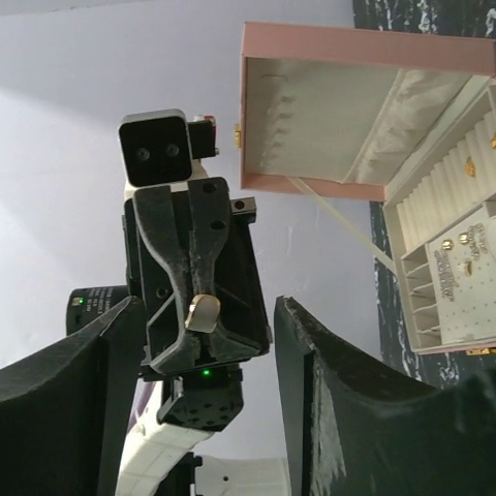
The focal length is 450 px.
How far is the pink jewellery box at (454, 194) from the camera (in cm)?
35.9
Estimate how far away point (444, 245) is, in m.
0.391
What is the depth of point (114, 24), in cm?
84.4
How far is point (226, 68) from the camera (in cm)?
85.0
